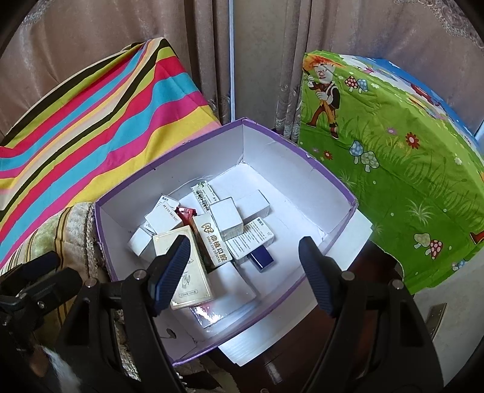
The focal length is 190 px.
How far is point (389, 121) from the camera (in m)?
0.302
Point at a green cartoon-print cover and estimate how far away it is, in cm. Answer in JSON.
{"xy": [393, 169], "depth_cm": 34.2}
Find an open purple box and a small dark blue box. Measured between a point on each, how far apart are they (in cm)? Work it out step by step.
Open purple box: at (348, 193), depth ≈ 22.1 cm
Small dark blue box: at (261, 257), depth ≈ 23.7 cm
Offset across the image ≈ 14.4 cm
Depth offset = 23.7 − 22.1 = 1.6 cm
Total distance = √(offset across the image² + depth offset²) = √(14.4² + 1.6²) = 14.5 cm
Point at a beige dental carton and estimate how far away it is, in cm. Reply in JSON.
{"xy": [211, 238], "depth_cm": 25.1}
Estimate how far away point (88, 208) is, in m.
0.194
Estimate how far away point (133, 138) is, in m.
0.288
